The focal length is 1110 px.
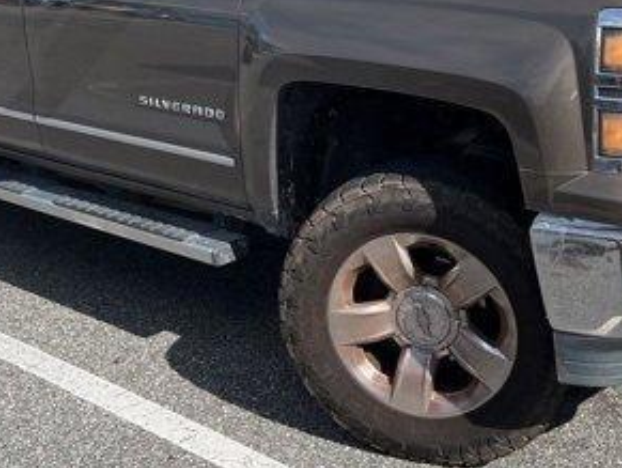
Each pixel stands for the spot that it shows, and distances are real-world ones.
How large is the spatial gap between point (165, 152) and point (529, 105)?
1480mm

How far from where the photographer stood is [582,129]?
8.92 ft

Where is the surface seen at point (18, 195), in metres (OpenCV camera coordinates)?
(-1.15, -0.16, 4.44)

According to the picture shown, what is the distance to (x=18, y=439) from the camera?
142 inches

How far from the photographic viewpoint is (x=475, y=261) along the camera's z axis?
3.07m

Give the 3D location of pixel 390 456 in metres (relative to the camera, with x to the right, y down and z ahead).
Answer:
(0.24, 0.66, 3.41)

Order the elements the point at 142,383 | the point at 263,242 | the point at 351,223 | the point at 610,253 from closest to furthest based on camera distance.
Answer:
the point at 610,253 → the point at 351,223 → the point at 142,383 → the point at 263,242

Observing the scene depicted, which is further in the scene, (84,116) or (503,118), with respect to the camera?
(84,116)

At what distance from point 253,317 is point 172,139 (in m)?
0.96

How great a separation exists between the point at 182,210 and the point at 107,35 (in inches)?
27.8

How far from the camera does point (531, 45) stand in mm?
2748

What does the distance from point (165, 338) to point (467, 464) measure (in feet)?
4.70

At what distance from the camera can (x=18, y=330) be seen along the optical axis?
440 cm

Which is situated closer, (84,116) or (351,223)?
(351,223)

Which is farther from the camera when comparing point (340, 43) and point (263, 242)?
point (263, 242)

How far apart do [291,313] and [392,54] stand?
0.87 meters

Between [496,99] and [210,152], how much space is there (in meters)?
1.17

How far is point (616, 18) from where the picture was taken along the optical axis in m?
2.62

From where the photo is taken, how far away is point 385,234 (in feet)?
10.4

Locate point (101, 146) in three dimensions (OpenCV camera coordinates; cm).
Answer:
(-76, -32, 405)

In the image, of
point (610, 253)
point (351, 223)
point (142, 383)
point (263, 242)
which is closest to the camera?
point (610, 253)

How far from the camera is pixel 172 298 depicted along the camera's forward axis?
4.65 m

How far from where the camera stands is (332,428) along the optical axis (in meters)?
3.60
